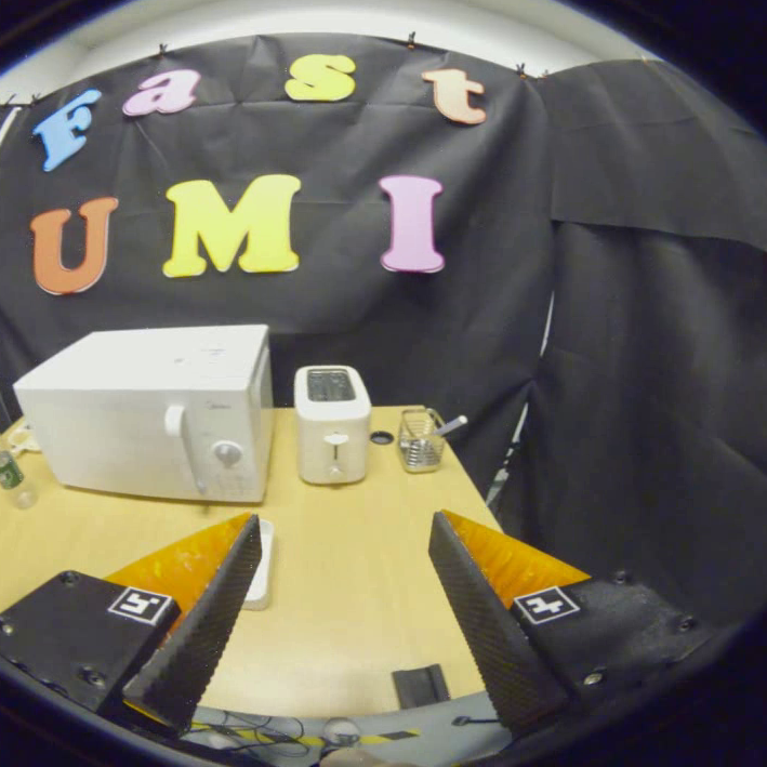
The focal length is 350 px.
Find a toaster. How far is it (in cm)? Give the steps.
Pixel: (332, 422)
Edge pixels: (298, 425), (368, 425)
Apparent size = 368 - 298 = 70 px
Actual size ≈ 11.3 cm
Distance from the camera = focal length · actual size / apparent size = 350 · 11.3 / 70 = 56.5 cm
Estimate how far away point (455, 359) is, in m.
0.967
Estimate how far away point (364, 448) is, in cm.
58.0
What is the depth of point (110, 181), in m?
0.639
